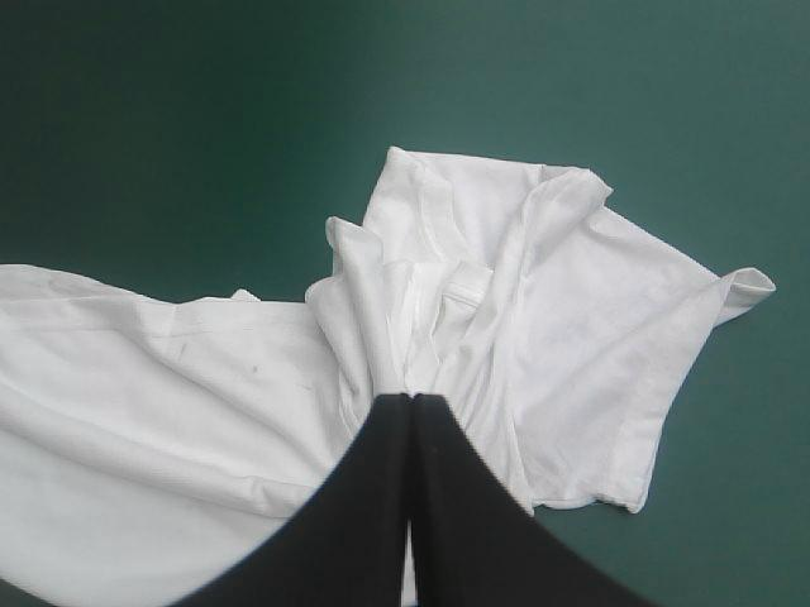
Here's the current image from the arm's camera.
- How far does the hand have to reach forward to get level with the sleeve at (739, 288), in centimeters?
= 26.2
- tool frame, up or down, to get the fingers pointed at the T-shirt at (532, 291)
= down
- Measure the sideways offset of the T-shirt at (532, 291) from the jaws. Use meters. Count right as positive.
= 0.083
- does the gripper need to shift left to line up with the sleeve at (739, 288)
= No
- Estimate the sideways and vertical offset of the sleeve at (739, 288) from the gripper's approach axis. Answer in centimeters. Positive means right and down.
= (20.7, 7.4)
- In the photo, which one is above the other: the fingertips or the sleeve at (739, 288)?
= The sleeve at (739, 288)
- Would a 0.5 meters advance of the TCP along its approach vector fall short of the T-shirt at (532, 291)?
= No
